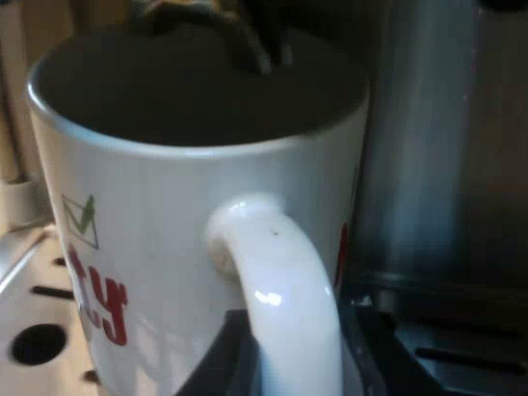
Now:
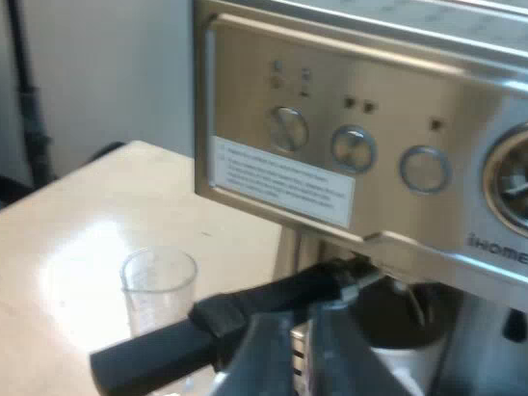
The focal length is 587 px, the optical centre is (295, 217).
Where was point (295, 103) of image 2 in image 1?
out of view
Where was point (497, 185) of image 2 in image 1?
out of view
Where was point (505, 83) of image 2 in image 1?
out of view
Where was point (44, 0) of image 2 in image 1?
out of view
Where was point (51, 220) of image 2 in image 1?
out of view
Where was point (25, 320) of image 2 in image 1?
out of view
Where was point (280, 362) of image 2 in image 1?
on the gripper
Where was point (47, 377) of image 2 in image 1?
out of view
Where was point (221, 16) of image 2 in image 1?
out of view
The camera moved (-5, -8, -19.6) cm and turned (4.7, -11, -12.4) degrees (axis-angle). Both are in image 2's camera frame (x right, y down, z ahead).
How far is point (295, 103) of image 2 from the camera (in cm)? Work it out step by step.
Same point in image 1: out of view, so can't triangulate
Depth ≈ 23.8 cm
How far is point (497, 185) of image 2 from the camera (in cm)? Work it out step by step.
Same point in image 1: out of view, so can't triangulate
Depth ≈ 21.9 cm
